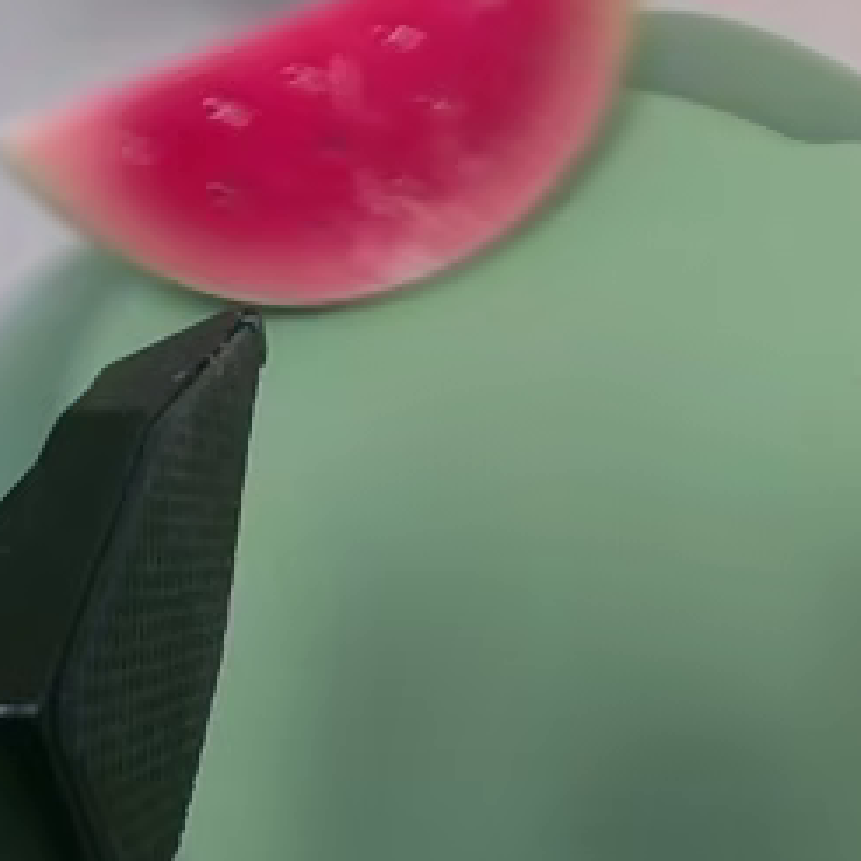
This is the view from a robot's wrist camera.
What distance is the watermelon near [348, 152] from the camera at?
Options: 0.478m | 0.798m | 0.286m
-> 0.286m
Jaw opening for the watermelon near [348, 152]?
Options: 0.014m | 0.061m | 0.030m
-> 0.061m
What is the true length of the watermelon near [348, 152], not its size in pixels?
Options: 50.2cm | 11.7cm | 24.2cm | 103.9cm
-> 11.7cm
